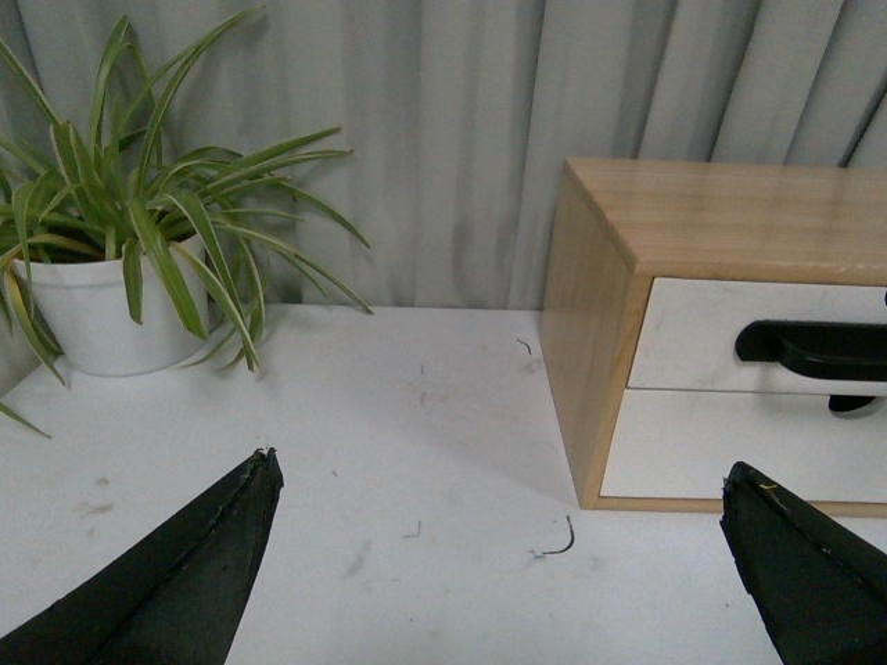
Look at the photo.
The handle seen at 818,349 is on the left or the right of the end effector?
Right

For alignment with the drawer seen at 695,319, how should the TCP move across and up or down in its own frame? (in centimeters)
Right by 14.5 cm / down by 8.8 cm

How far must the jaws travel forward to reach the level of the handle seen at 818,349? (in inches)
8.0 in

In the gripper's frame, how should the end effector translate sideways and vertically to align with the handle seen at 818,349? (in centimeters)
Right by 21.6 cm / down by 10.0 cm

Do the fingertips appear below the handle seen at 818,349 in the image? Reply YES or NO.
YES

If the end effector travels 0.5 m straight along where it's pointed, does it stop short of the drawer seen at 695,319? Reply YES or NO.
NO

